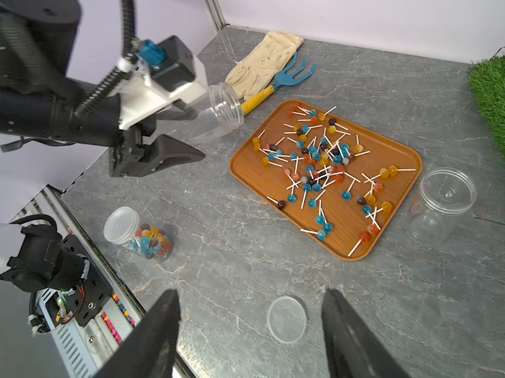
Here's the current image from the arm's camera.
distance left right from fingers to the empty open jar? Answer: Right: 8.5 inches
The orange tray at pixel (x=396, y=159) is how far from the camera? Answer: About 17.9 inches
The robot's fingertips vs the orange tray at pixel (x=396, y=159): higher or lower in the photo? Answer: Lower
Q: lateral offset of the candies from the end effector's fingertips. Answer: Right: 5.0 inches
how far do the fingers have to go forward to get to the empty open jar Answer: About 7.1 inches
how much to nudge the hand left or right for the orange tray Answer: Right: 10.1 inches
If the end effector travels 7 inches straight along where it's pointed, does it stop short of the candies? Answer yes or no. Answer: Yes
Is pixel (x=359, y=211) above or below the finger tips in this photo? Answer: Above
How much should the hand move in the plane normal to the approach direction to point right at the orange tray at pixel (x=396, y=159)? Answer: Right: 10.1 inches, down: 4.5 inches
